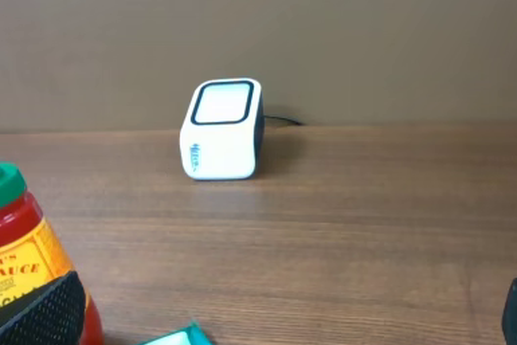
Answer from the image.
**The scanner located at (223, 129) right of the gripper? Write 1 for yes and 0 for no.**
0

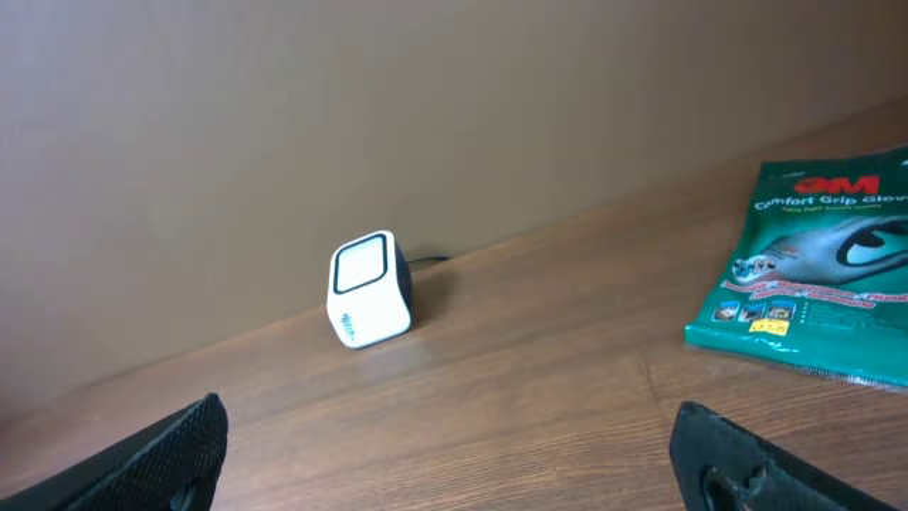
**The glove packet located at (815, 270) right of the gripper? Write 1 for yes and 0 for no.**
1

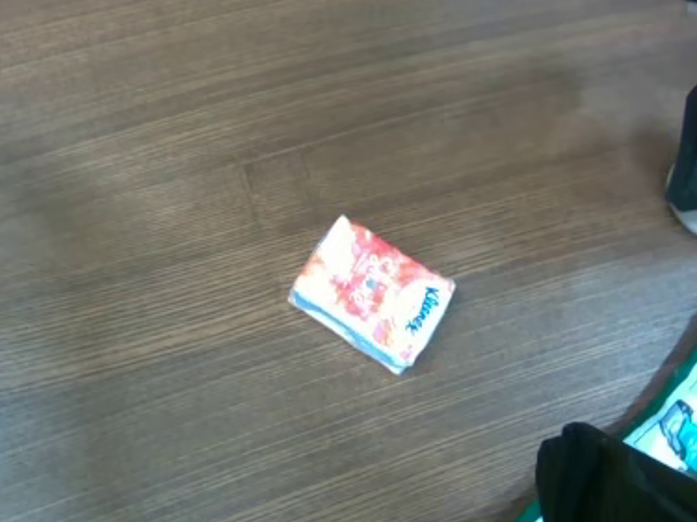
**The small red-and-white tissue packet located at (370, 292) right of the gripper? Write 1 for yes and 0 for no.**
1

